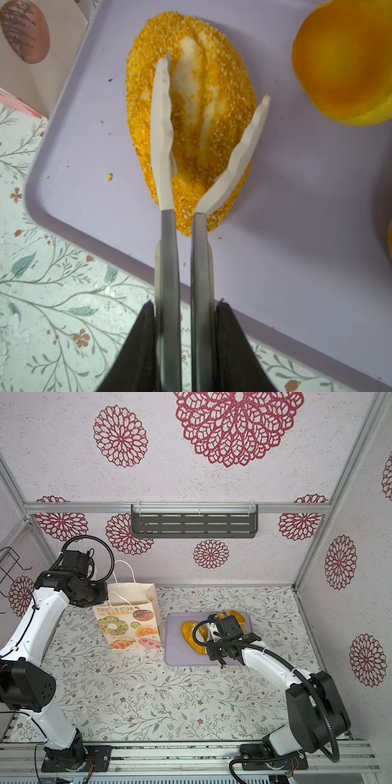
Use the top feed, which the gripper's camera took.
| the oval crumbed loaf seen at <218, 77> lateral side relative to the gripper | Right. |
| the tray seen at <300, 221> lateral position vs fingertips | Right by 9 cm. |
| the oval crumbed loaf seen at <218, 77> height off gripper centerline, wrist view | Up by 8 cm. |
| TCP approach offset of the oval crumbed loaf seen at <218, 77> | 10 cm. |
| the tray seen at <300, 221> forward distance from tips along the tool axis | 9 cm. |
